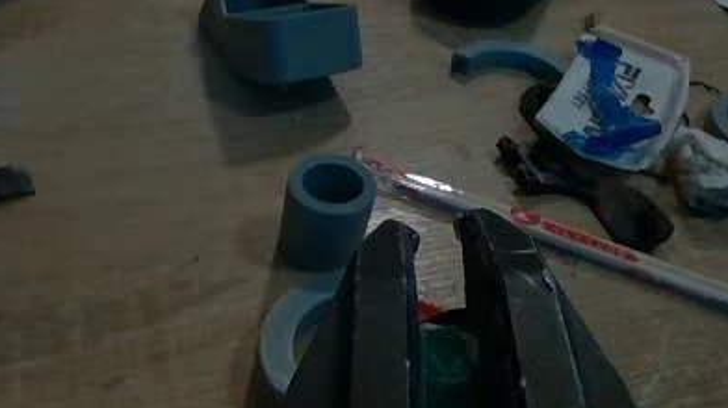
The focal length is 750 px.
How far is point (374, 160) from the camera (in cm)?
29.1
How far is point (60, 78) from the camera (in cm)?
31.0
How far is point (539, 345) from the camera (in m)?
0.077
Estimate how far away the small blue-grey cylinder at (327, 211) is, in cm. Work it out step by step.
True size ≈ 3.6 cm
Edges: (319, 270), (336, 156)
Size in pixels = sqrt((336 - 319)^2 + (270 - 156)^2) = 115 px
Distance = focal length * true size / size in pixels = 750 * 3.6 / 115 = 23.5 cm
